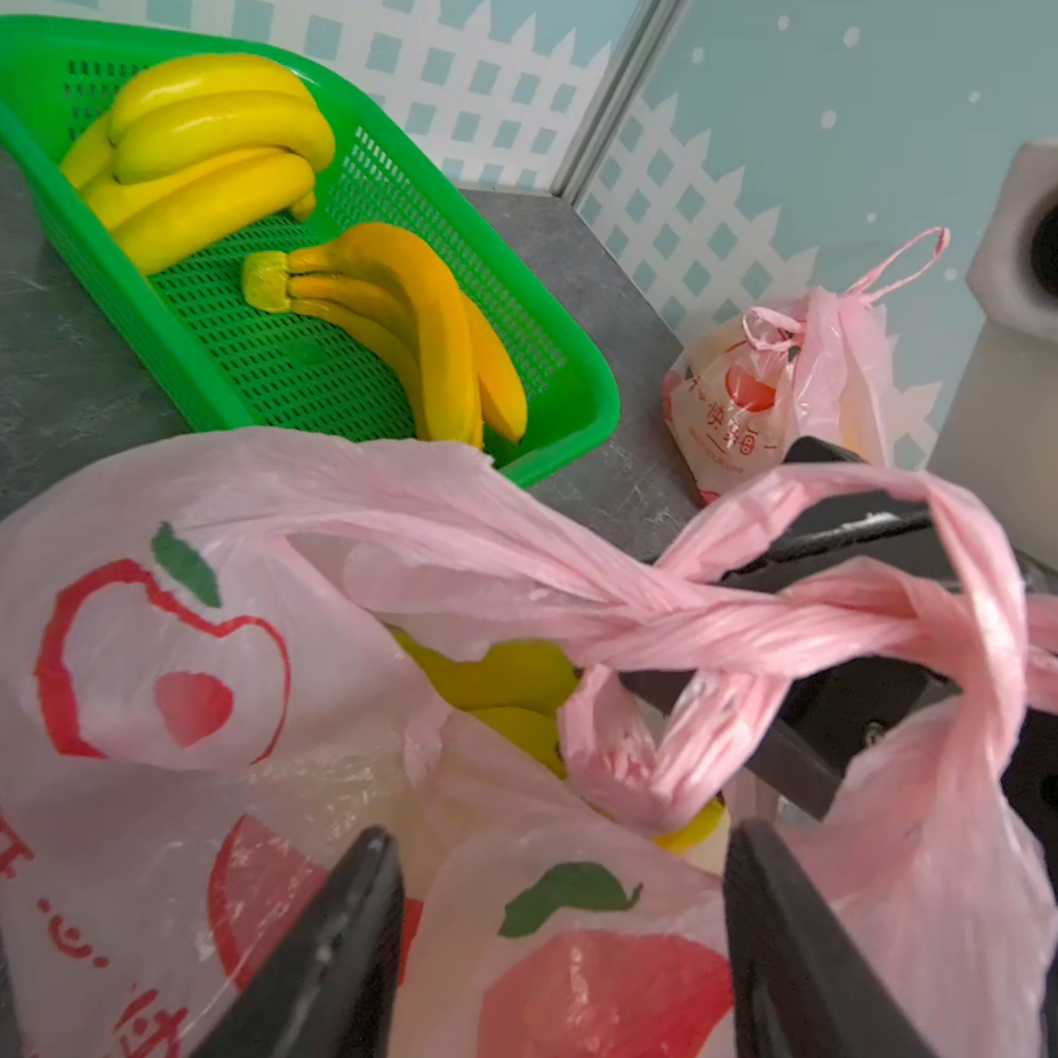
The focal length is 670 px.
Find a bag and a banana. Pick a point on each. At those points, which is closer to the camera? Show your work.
Bag: at (206, 719), depth ≈ 13.2 cm
Banana: at (206, 126), depth ≈ 40.8 cm
Compare the depths: 13.2 < 40.8
Closer: bag
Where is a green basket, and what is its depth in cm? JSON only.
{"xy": [320, 388], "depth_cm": 46.5}
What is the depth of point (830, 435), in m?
0.538
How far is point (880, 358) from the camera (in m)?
0.562
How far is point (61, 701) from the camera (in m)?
0.124
